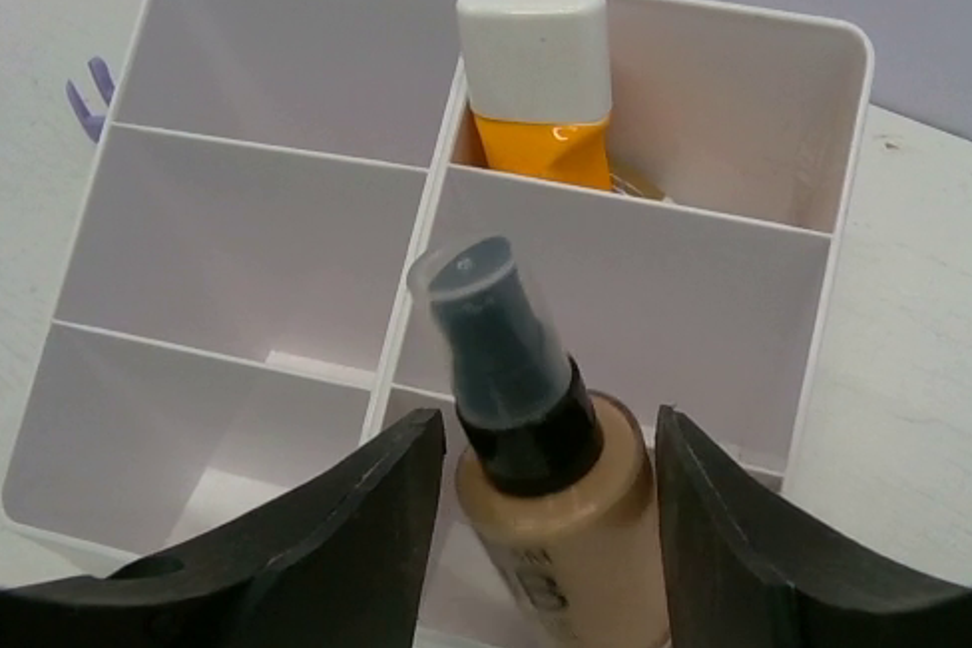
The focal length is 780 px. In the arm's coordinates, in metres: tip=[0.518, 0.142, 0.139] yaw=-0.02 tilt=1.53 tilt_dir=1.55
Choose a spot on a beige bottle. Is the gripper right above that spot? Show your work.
Beige bottle: at (562, 543)
Where the gripper would land: (545, 431)
Error right in the image ≈ 0.004 m
Error up in the image ≈ -0.024 m
Image right, in the arm's axes = (cos(yaw), sin(yaw)) = (cos(-0.02), sin(-0.02)) = (1.000, -0.020)
Image up, in the arm's axes = (-sin(yaw), cos(yaw)) = (0.020, 1.000)
Move = error right × image right + error up × image up = 0.004 × (1.000, -0.020) + (-0.024) × (0.020, 1.000) = (0.004, -0.024) m
Goal = tip + move = (0.518, 0.142) + (0.004, -0.024) = (0.522, 0.118) m
Distance to move = √(0.004² + (-0.024)²) = 0.024 m
Lined up (within 0.02 m)? 0.024 ≥ 0.02, so no
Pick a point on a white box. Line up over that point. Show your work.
White box: at (817, 134)
Where the gripper would land: (545, 431)
Error right in the image ≈ 0.069 m
Error up in the image ≈ 0.091 m
Image right, in the arm's axes = (cos(yaw), sin(yaw)) = (cos(-0.02), sin(-0.02)) = (1.000, -0.020)
Image up, in the arm's axes = (-sin(yaw), cos(yaw)) = (0.020, 1.000)
Move = error right × image right + error up × image up = 0.069 × (1.000, -0.020) + 0.091 × (0.020, 1.000) = (0.071, 0.090) m
Goal = tip + move = (0.518, 0.142) + (0.071, 0.090) = (0.589, 0.232) m
Distance to move = √(0.071² + 0.090²) = 0.115 m
Already lined up (within 0.02 m)? 0.115 ≥ 0.02, so no
